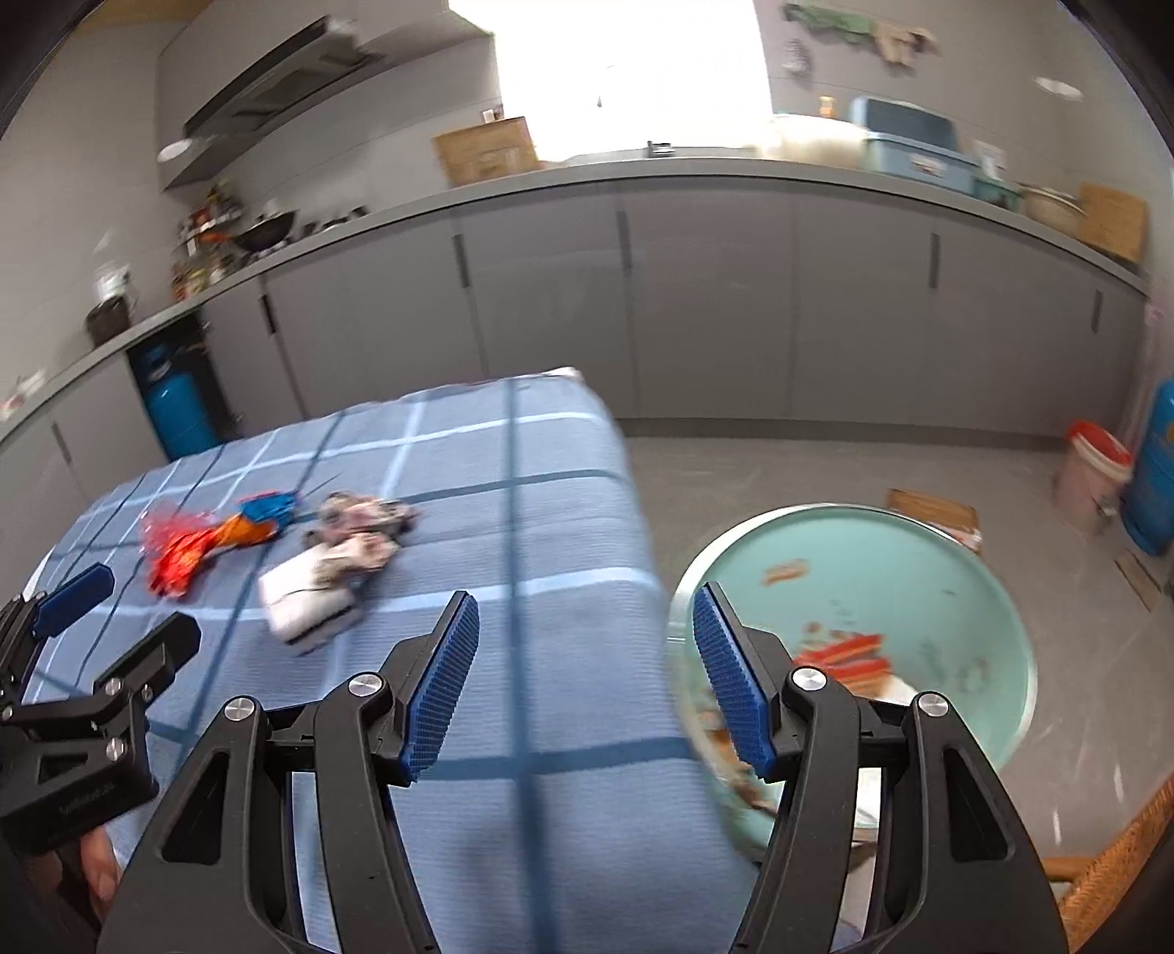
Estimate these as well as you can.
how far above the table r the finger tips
about 3.1 in

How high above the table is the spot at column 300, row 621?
about 0.8 in

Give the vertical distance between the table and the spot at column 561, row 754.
about 0.0 in

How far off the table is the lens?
about 7.1 in

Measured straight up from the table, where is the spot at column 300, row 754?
about 4.5 in

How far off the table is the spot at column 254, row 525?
about 0.8 in

